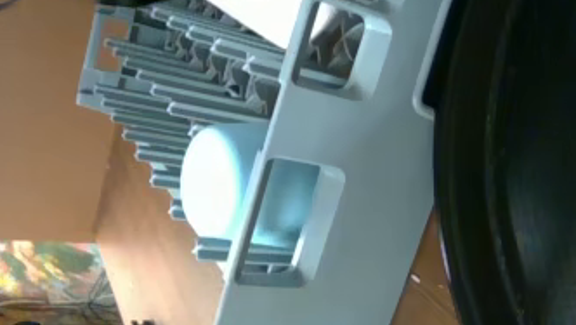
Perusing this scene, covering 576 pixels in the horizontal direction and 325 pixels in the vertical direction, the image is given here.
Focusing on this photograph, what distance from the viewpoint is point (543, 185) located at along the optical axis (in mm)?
233

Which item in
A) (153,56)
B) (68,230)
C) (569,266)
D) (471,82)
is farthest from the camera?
(68,230)

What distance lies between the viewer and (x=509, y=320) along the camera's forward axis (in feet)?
0.78

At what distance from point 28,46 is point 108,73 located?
0.702 feet

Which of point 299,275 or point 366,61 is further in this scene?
point 299,275

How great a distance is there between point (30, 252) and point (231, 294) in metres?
2.23

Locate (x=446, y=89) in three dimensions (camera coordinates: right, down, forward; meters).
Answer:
(0.076, -0.035, 0.264)

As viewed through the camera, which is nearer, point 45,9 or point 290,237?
point 290,237

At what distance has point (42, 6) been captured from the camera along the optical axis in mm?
800

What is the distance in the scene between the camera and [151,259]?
0.67m

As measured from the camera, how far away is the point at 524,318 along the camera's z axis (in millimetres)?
233

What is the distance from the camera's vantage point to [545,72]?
0.783ft

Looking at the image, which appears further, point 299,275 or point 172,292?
point 172,292

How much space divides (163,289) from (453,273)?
0.43 m

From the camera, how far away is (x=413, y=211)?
0.947 ft

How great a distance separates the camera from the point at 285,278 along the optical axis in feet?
0.91

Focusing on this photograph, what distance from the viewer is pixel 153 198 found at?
69.3cm

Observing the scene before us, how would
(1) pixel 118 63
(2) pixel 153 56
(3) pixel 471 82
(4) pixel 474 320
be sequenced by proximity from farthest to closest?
(1) pixel 118 63
(2) pixel 153 56
(3) pixel 471 82
(4) pixel 474 320

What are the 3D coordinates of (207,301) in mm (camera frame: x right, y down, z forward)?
(-72, 126, 520)

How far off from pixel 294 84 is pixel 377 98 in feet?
0.14

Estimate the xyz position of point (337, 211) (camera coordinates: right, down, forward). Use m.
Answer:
(0.024, 0.023, 0.271)

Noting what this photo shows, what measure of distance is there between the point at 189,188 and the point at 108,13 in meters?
0.41

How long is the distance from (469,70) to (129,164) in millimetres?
623
